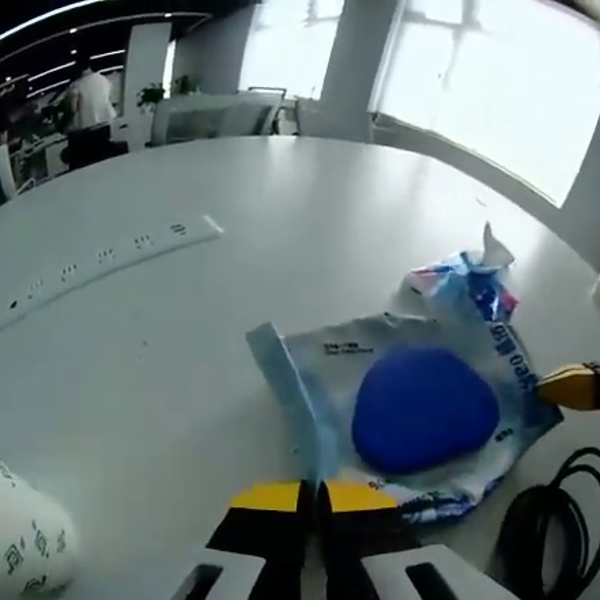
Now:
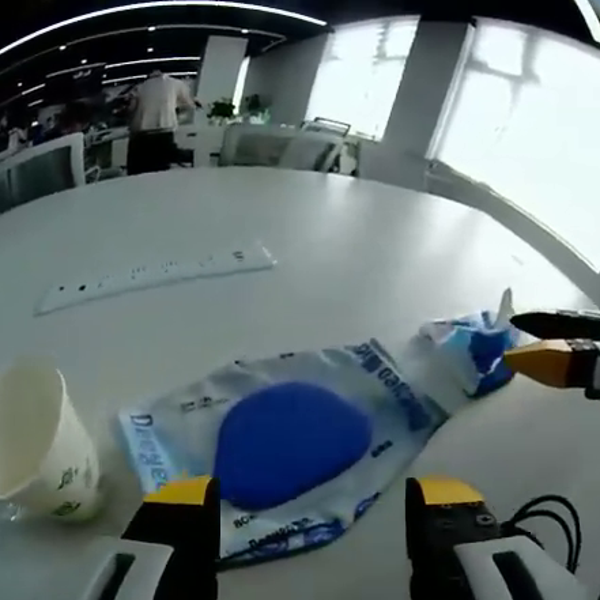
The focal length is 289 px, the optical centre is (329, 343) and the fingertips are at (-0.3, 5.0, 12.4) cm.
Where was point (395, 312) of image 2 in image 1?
[360, 267]
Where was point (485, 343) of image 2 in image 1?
[480, 284]
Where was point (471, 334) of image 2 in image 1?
[465, 278]
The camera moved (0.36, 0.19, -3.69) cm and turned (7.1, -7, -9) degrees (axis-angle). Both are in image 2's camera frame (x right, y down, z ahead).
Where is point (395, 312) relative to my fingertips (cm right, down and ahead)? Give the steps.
Match in image 1: (360, 267)
Lens distortion: small
Without the rotation = (360, 267) rotated by (-7.1, 7, 9) degrees = (404, 311)
Disparity in x = 404 − 395 = 9 px, too small to triangulate
Depth ≈ 32.2 cm
Right of the camera ≈ 7.5 cm
Down from the camera ≈ -3.5 cm
Offset = (right, down, depth) − fingertips = (7.5, -3.5, 32.2) − (-0.3, 5.0, 12.4) = (7.8, -8.5, 19.8) cm
Between the fingers? no
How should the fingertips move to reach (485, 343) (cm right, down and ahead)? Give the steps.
Match in image 1: (480, 284)
Lens distortion: too large to triangulate
Depth ≈ 27.5 cm
Right of the camera ≈ 16.6 cm
Down from the camera ≈ 0.0 cm
Offset = (right, down, depth) − fingertips = (16.6, 0.0, 27.5) − (-0.3, 5.0, 12.4) = (16.9, -5.0, 15.1) cm
Between the fingers? no
